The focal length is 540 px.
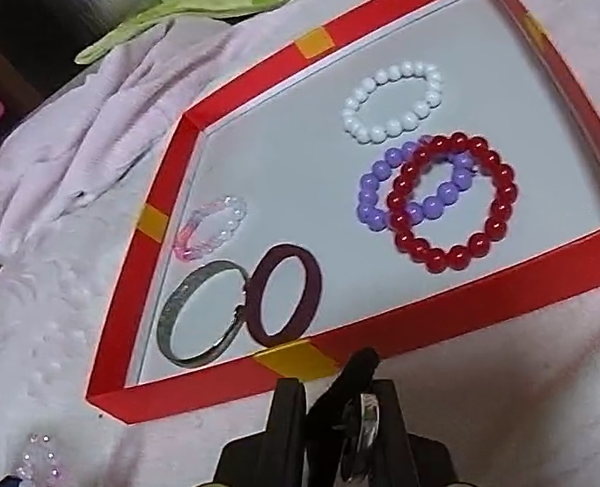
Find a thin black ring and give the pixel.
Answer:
(346, 407)

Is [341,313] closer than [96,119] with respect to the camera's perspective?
Yes

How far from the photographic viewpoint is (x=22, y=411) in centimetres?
35.8

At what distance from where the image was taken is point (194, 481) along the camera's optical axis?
22.5cm

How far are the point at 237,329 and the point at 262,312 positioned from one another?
0.051 feet

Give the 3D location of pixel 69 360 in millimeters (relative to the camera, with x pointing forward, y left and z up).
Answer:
(364, 169, -85)

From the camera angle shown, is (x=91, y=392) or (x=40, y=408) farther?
(x=40, y=408)

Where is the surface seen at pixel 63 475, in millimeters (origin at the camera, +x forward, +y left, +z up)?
(286, 146, -140)

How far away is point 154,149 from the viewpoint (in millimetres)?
575

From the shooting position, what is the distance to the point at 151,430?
0.870 feet

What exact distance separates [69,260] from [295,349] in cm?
34.6

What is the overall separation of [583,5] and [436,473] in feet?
0.99

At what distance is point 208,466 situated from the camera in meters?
0.23

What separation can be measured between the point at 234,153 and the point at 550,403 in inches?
11.28

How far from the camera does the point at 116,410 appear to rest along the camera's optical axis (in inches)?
10.19

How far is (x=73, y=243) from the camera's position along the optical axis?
1.643 ft

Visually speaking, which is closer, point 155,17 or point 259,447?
point 259,447

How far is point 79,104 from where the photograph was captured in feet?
1.96
